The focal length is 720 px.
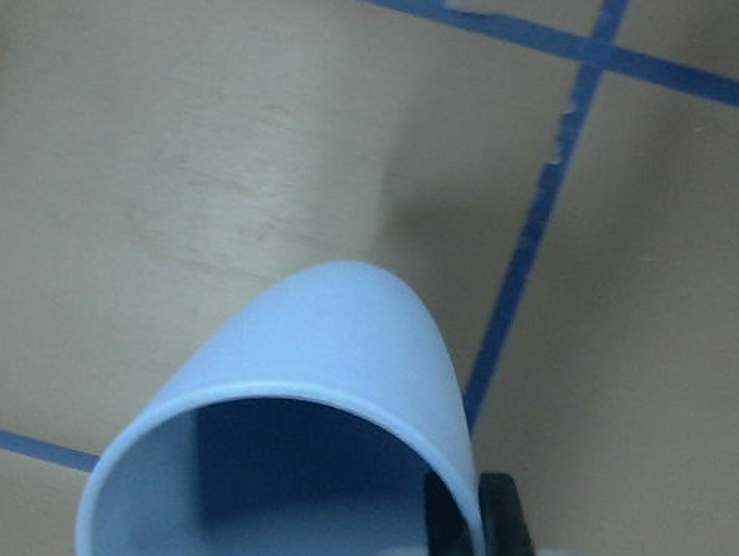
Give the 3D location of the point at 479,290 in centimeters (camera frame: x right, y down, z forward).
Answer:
(4.9, 0.6, 31.8)

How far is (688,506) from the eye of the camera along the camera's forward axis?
1.123 feet

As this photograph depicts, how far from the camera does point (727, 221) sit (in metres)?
0.306

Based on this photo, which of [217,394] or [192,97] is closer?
[217,394]

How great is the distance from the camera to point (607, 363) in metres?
0.324

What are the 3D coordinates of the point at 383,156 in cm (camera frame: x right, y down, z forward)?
(0.6, -5.1, 30.4)

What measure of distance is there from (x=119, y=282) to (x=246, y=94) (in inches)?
3.93

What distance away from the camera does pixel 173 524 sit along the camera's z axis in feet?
0.551

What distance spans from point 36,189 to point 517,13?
21.4 centimetres

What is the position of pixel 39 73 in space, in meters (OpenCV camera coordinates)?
(-0.134, -0.083, 0.300)

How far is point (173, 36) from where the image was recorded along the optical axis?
29.4 cm

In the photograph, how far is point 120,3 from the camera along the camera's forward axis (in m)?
0.291

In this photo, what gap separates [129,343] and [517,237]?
0.178 metres

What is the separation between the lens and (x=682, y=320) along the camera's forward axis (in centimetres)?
31.8

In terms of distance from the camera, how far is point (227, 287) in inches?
12.62

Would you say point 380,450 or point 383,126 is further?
point 383,126

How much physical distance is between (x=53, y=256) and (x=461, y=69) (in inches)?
7.55

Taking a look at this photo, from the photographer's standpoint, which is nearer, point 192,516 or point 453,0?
point 192,516

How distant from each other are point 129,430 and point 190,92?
199mm

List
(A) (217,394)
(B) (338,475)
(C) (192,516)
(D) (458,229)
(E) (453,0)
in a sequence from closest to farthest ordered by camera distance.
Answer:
(A) (217,394) < (C) (192,516) < (B) (338,475) < (E) (453,0) < (D) (458,229)

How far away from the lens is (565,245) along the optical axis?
31.1 centimetres

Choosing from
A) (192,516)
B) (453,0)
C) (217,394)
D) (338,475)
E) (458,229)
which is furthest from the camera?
(458,229)

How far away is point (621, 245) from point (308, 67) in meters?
0.154
